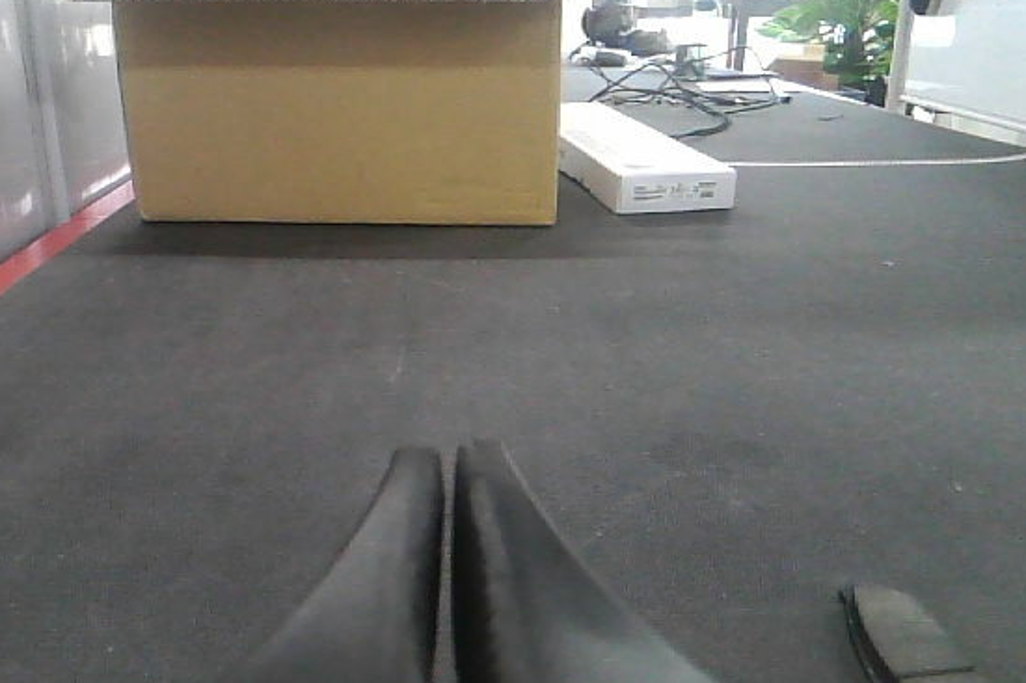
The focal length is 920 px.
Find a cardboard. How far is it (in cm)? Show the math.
Position in the image: (282, 103)
Opposite edges: (123, 103), (556, 106)
Apparent size = sqrt((556 - 123)^2 + (106 - 103)^2) = 433 px
True size ≈ 44.8 cm
Distance = focal length * true size / apparent size = 920 * 44.8 / 433 = 95.2 cm
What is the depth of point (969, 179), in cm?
121.2
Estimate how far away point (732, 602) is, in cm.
39.8
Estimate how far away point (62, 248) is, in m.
0.920
